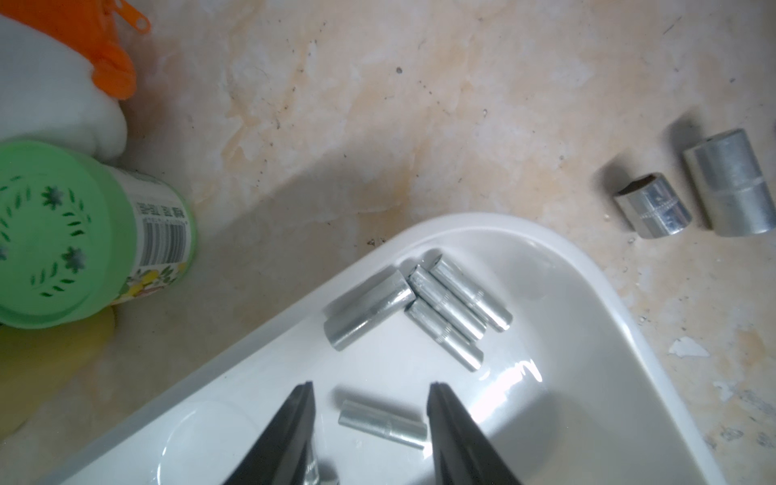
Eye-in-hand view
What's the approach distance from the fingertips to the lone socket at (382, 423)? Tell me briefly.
Looks like 28 mm.
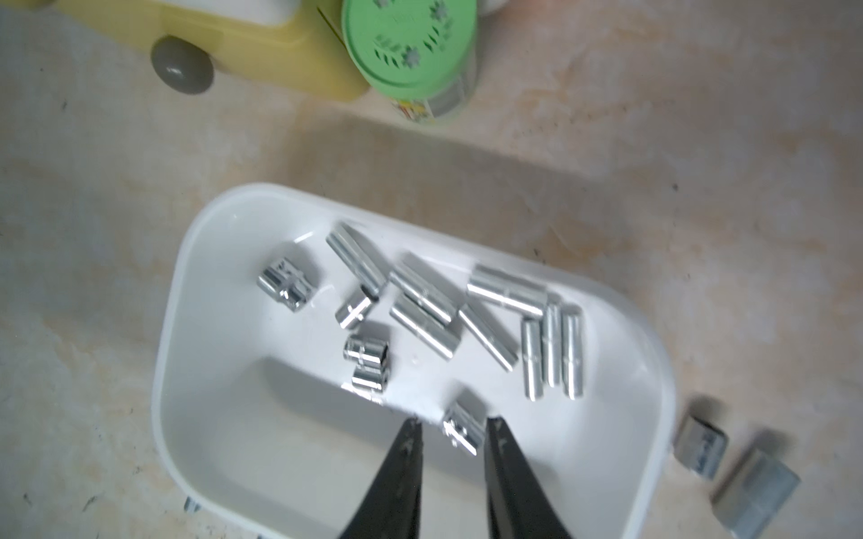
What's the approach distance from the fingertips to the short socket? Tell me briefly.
Looks like 71 mm.
